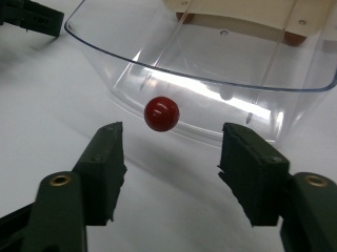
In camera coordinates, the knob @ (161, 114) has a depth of 0.110 m.
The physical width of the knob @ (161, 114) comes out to 0.017 m.
